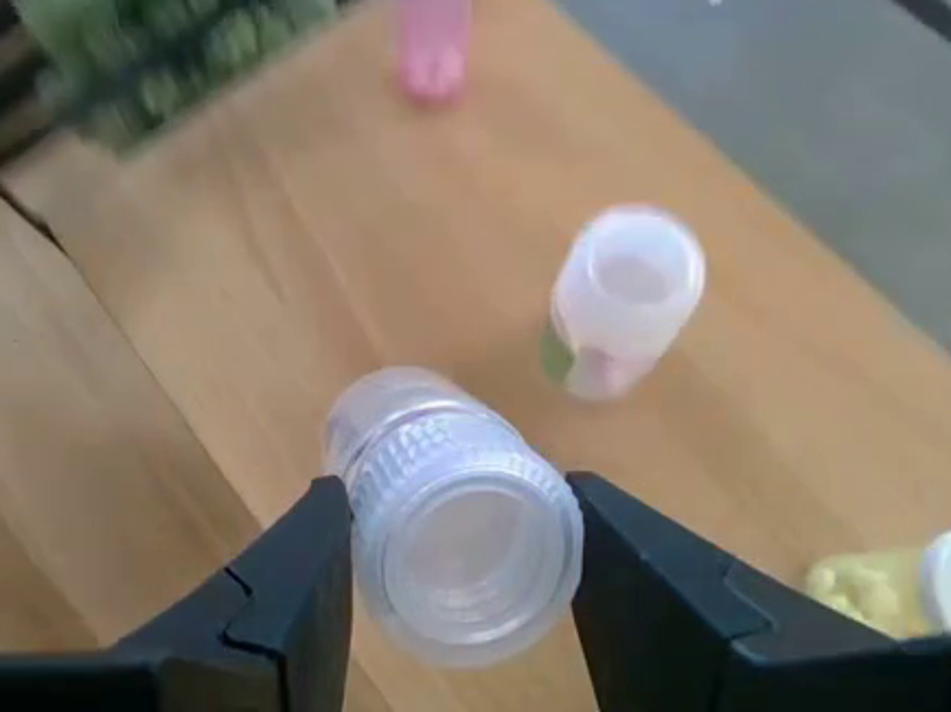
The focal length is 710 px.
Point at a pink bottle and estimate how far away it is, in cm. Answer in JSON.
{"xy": [432, 42], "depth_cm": 23.5}
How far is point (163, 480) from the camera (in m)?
0.367
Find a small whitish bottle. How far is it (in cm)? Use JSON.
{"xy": [627, 292], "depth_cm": 16.7}
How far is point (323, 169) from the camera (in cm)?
24.4
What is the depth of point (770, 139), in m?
1.220
